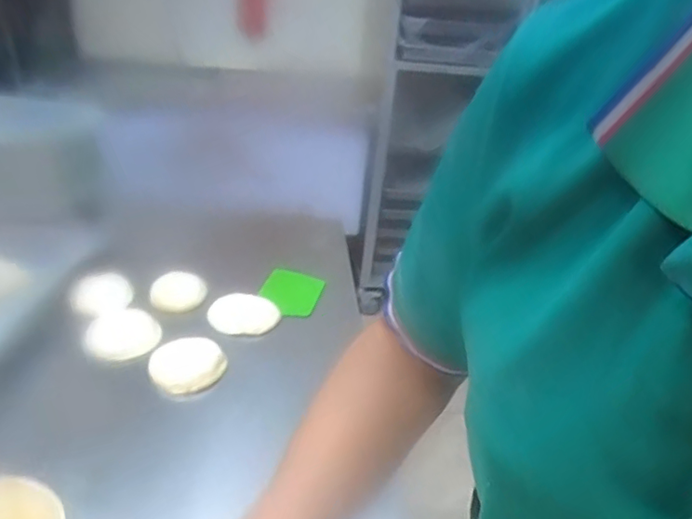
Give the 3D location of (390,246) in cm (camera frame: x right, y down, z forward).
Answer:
(17.3, -5.3, 224.7)

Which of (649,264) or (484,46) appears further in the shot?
(484,46)

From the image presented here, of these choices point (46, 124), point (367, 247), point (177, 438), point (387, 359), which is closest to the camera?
point (387, 359)

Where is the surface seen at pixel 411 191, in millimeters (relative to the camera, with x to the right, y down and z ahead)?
(244, -255, 2135)

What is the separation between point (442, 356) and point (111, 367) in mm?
507

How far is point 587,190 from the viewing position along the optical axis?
0.210 m

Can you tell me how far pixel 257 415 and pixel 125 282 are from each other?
0.311 metres

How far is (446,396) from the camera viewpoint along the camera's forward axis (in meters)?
0.423

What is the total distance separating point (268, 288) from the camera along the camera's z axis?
0.883 meters

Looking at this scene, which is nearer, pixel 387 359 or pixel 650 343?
pixel 650 343

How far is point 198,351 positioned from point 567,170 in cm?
59.3

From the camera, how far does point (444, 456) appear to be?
1.855 feet

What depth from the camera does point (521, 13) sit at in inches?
67.99

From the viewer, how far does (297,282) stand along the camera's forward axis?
91.9 cm

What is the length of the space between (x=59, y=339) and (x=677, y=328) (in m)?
0.680

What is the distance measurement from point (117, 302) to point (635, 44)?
0.732 metres

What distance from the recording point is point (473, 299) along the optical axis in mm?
249

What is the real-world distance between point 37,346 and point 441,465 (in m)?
0.473

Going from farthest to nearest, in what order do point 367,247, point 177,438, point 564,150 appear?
point 367,247, point 177,438, point 564,150

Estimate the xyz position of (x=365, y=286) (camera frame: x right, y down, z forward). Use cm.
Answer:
(7.8, 10.8, 224.8)

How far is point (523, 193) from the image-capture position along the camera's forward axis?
22.2 centimetres

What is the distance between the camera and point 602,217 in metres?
0.206
